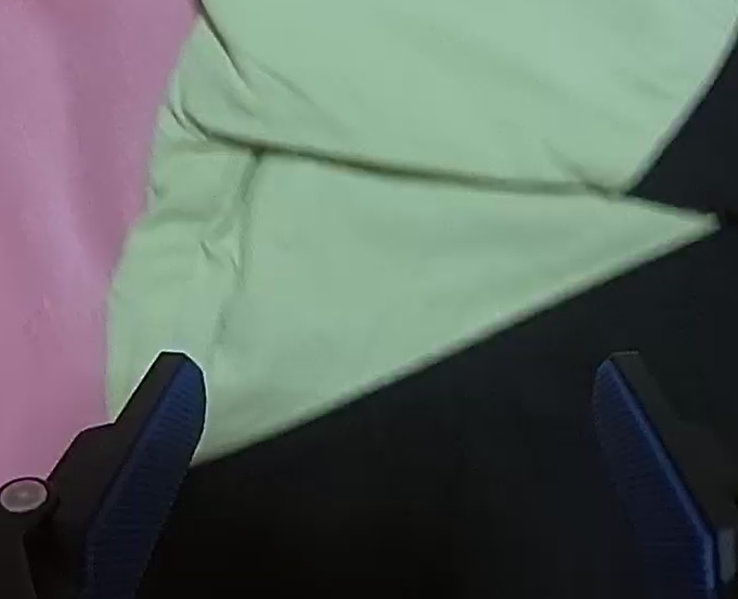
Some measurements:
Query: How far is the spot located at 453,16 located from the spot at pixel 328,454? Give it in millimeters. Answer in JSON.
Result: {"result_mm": 207}
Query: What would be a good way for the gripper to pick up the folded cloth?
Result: Pinch an edge gently and lift slowly.
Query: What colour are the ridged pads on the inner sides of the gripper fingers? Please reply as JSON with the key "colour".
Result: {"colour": "blue"}
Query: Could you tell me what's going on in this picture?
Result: An open two-fingered gripper is positioned over a piece of pale green fabric that is creased and folded over itself. Pink material lies along the left side, and the surface in the lower part of the view is very dark.
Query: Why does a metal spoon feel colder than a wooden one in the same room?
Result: Metal conducts heat away from your hand faster than wood does.
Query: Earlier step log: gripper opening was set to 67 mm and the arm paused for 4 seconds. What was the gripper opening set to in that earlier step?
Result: The gripper opening was set to 67 mm.
